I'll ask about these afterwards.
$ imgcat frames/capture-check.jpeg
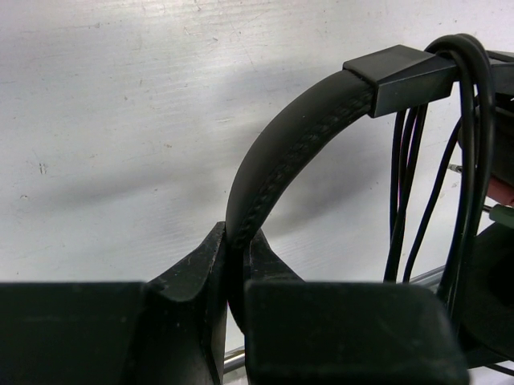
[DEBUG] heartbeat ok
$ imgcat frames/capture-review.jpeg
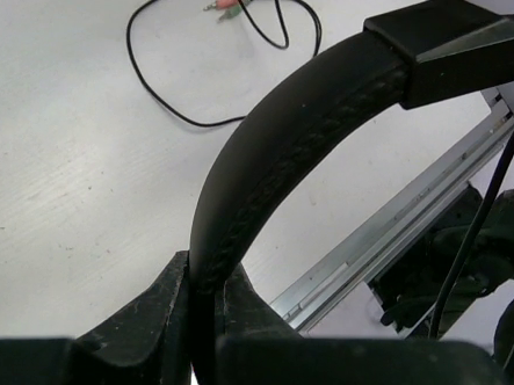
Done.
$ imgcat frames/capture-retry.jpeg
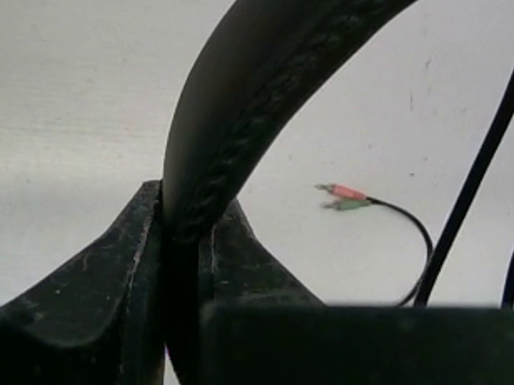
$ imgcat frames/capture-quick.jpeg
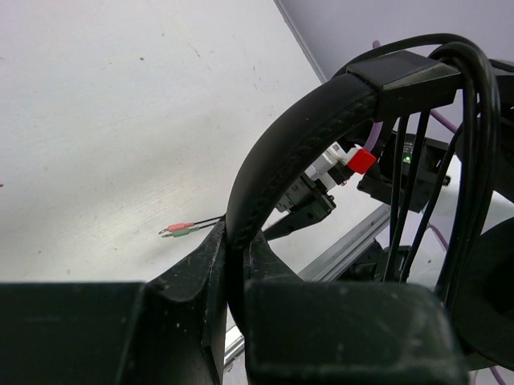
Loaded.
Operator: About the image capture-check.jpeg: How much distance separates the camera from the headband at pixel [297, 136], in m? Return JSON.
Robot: {"result_m": 0.095}
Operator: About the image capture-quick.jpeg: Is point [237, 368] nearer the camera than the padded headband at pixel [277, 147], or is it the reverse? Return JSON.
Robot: {"result": "padded headband at pixel [277, 147]"}
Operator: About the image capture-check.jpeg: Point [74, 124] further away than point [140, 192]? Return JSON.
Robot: {"result": false}
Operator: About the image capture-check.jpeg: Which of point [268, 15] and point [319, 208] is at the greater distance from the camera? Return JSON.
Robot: {"result": "point [319, 208]"}
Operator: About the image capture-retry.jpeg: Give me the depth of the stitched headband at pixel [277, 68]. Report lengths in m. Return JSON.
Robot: {"result_m": 0.096}
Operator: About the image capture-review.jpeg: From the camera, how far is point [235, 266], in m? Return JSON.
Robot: {"result_m": 0.107}
